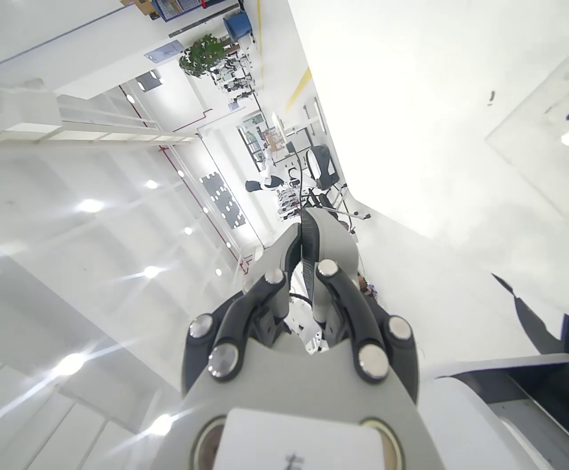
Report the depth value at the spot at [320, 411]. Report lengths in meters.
0.05
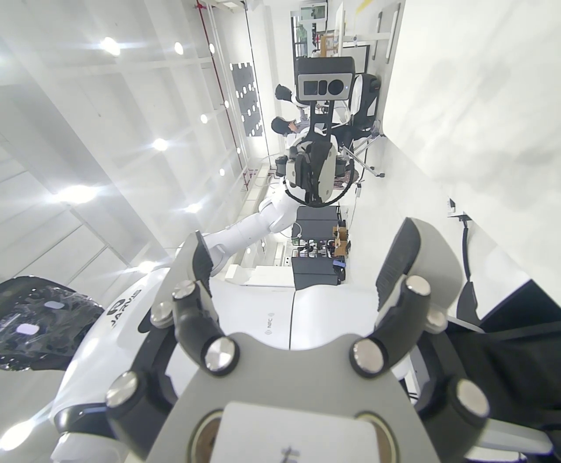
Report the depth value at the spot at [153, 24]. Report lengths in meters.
4.57
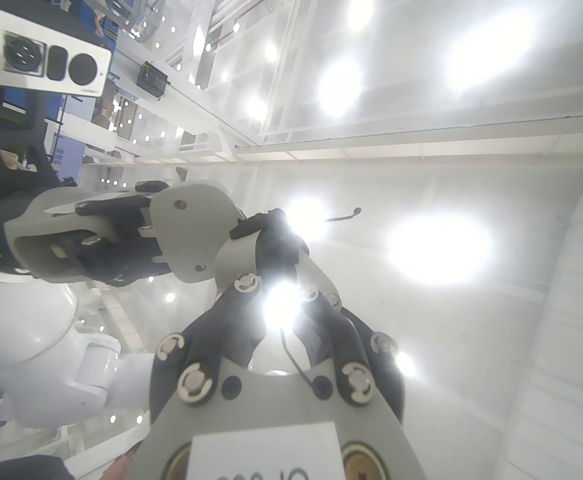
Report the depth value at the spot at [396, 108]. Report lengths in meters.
4.28
